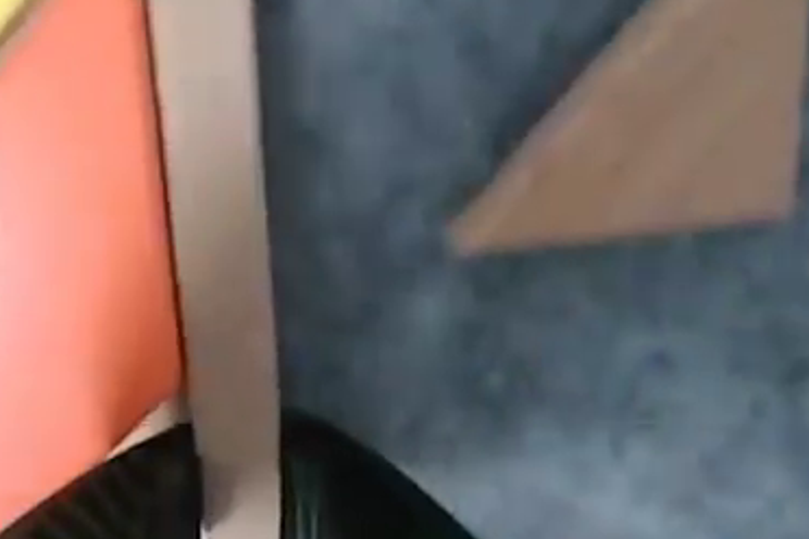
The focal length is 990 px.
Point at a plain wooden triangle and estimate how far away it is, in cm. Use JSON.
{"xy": [673, 114], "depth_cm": 9.3}
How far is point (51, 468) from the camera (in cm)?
11.0
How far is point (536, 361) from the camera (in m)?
0.113
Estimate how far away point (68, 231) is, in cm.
9.9
